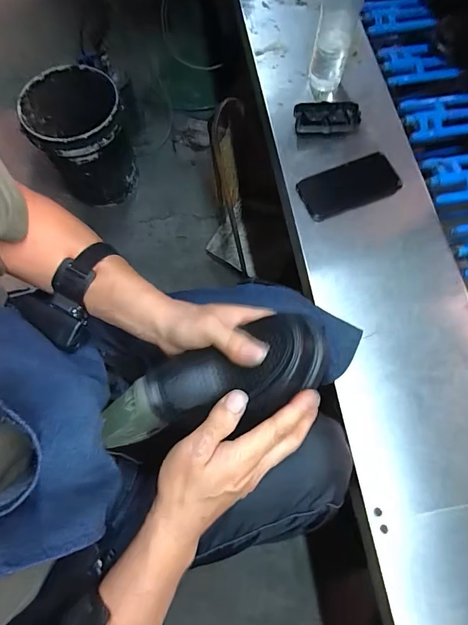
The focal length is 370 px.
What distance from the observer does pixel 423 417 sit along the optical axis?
1.671 feet

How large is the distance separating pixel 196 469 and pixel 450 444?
386 millimetres

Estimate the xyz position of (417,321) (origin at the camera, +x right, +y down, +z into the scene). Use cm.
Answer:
(28.0, 1.3, 56.6)

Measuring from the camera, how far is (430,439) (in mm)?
499

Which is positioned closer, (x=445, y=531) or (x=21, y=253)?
(x=21, y=253)

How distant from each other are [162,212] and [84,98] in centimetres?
47.0

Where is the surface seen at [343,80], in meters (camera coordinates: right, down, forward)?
(0.203, -0.430, 0.686)

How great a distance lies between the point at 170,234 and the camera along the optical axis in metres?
1.441

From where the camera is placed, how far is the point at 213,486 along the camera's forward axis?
0.284 meters

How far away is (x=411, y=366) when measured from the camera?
21.00 inches

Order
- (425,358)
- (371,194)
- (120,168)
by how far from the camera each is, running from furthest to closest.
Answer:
(120,168)
(371,194)
(425,358)

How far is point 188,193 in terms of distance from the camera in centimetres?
153.4

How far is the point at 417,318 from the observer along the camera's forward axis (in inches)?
22.37

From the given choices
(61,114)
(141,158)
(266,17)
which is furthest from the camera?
(141,158)

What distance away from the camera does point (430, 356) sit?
1.780 ft

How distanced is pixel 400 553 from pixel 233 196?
1128mm

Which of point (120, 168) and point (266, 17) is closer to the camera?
point (266, 17)

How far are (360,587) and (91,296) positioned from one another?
52.63 inches

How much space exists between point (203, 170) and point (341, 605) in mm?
1637

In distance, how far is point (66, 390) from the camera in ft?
1.041

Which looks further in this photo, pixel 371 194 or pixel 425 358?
pixel 371 194

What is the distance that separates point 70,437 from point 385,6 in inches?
42.05

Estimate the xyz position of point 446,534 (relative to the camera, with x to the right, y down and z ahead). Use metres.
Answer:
(0.268, 0.281, 0.468)
